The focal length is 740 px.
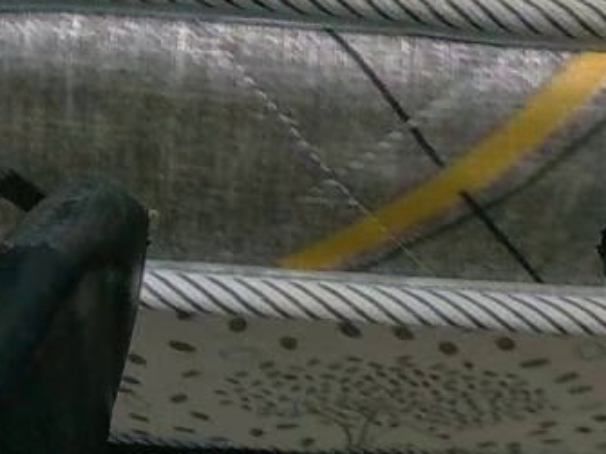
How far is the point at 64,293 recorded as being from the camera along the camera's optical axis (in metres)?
0.070

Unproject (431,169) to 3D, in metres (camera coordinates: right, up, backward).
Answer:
(0.027, 0.012, -0.153)

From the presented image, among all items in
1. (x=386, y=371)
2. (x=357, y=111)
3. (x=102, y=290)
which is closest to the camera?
(x=102, y=290)

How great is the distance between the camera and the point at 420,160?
0.152 meters

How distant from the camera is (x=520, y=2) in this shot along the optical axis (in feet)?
0.476

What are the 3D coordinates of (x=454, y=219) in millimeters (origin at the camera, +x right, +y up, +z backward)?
(33, 2, -161)

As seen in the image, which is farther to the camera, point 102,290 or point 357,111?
point 357,111

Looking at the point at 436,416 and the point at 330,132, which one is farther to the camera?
the point at 436,416

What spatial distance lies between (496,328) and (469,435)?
4.21 inches

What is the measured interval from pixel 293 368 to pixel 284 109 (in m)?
0.100

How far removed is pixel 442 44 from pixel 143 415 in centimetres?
17.5

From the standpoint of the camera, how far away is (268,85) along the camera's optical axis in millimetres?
145

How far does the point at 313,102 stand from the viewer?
0.477 ft

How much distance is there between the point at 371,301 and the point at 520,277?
0.114ft

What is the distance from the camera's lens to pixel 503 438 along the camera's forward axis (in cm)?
27.0

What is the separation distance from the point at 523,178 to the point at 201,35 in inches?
2.86

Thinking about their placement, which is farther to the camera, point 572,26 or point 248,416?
point 248,416

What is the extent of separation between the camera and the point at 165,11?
0.477ft

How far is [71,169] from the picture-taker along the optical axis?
0.156m

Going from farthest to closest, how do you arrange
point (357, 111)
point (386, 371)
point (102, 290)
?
point (386, 371) > point (357, 111) > point (102, 290)

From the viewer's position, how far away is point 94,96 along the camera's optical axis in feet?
0.481

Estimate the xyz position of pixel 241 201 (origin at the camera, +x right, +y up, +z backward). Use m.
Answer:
(-0.013, 0.006, -0.160)

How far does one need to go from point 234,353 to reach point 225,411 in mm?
48
